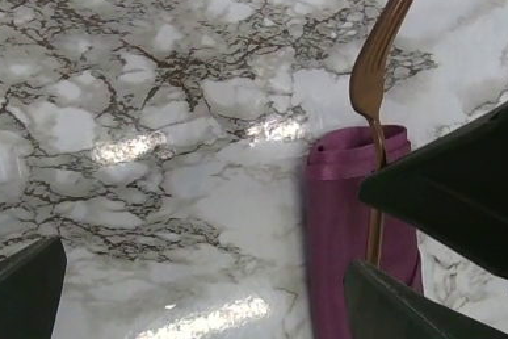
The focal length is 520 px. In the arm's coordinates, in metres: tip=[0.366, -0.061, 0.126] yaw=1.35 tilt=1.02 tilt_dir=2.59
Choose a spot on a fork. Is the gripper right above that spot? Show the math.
Fork: at (382, 57)
Spot straight below the gripper: (101, 259)
Gap right in the image ~ 0.103 m
Gap up in the image ~ 0.090 m
Image right, in the arm's axes = (cos(yaw), sin(yaw)) = (cos(1.35), sin(1.35)) = (0.219, 0.976)
Image up, in the arm's axes = (-sin(yaw), cos(yaw)) = (-0.976, 0.219)
Move = gap right * image right + gap up * image up = 0.103 * (0.219, 0.976) + 0.090 * (-0.976, 0.219) = (-0.065, 0.120) m
Target = tip + move = (0.366, -0.061) + (-0.065, 0.120) = (0.301, 0.059) m
Distance to move = sqrt((-0.065)**2 + 0.120**2) = 0.136 m
Lined up (within 0.02 m)? 0.136 >= 0.02, so no
